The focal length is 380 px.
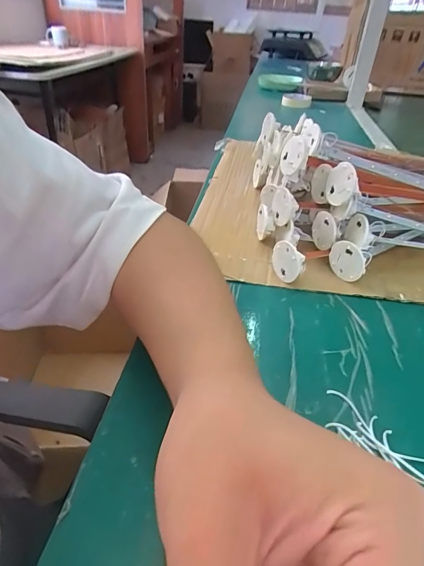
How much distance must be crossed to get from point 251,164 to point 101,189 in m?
0.36

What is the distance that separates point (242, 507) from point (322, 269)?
0.989 ft

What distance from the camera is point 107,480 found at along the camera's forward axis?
21.0cm

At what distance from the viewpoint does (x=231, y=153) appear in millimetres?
688

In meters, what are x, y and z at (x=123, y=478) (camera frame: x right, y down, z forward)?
(-0.049, 0.109, 0.211)

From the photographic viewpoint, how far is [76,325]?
0.33 metres

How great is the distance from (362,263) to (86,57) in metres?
2.66

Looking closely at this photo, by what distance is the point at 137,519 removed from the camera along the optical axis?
0.19 m

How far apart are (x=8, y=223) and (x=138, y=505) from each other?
6.79 inches

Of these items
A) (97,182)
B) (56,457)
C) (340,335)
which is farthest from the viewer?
(56,457)

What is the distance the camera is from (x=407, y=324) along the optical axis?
1.060ft

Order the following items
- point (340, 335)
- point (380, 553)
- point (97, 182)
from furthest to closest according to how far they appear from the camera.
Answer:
point (340, 335)
point (97, 182)
point (380, 553)

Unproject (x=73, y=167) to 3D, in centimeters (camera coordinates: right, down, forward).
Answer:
(-9.6, -8.0, 26.3)

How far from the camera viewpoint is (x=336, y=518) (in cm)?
9.6

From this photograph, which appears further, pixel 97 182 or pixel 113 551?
pixel 97 182

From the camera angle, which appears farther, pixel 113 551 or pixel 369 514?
pixel 113 551

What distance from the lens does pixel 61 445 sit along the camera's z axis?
683mm

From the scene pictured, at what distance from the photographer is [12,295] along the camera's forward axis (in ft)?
0.85

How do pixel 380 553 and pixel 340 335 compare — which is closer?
pixel 380 553

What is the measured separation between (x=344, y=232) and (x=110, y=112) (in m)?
2.66

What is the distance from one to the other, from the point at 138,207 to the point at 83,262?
0.06 metres

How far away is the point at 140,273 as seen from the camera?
0.791 ft

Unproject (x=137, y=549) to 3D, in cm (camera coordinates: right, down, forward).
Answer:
(-3.6, 12.8, 18.2)
